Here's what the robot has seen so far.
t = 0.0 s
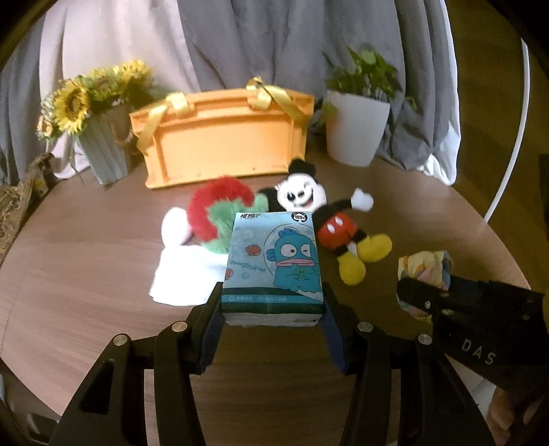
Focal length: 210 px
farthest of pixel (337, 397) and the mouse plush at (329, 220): the mouse plush at (329, 220)
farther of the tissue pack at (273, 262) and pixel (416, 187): pixel (416, 187)
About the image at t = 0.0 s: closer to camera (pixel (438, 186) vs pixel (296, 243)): pixel (296, 243)
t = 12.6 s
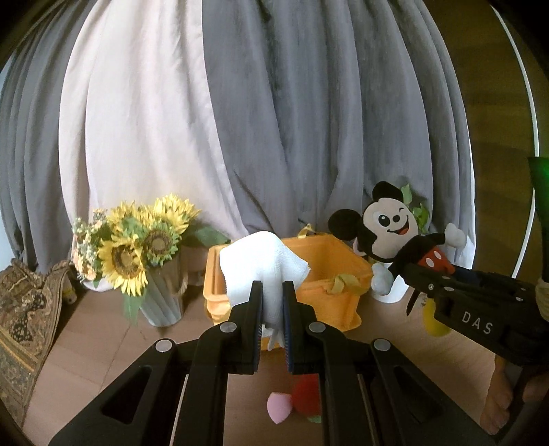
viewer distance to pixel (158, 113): 36.3cm
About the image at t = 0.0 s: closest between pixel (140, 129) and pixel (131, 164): pixel (140, 129)
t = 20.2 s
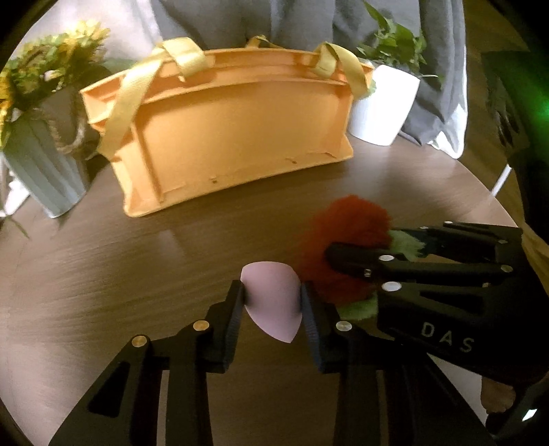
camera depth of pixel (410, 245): 11.6cm
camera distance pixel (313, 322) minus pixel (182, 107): -4.9cm
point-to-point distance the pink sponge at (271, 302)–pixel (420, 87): 53.6cm
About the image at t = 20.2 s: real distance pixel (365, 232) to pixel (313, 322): 6.4cm
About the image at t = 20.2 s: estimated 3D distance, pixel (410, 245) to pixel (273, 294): 9.4cm
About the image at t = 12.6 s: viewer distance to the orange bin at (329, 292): 31.5cm
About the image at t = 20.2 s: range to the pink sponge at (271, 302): 11.2cm
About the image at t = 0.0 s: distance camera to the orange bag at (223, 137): 29.6cm
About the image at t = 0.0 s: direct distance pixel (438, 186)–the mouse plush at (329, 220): 40.9cm
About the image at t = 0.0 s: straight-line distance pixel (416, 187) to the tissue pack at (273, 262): 42.0cm
